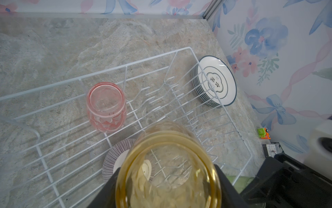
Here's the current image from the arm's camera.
farther-by the point at [254, 137] vs the pink tumbler at [106, 106]: 31.7 cm
the pink tumbler at [106, 106]–the point at [54, 189] distance: 19.3 cm
the point at [100, 196] observed depth: 6.0 cm
the point at [129, 6] z distance from camera: 42.6 cm
the point at [129, 6] to the point at [254, 137] straight line: 71.3 cm
farther from camera (the point at [228, 107] vs the point at [142, 64]): the point at [228, 107]
farther target (the point at [86, 50], the point at [54, 189]): the point at [86, 50]
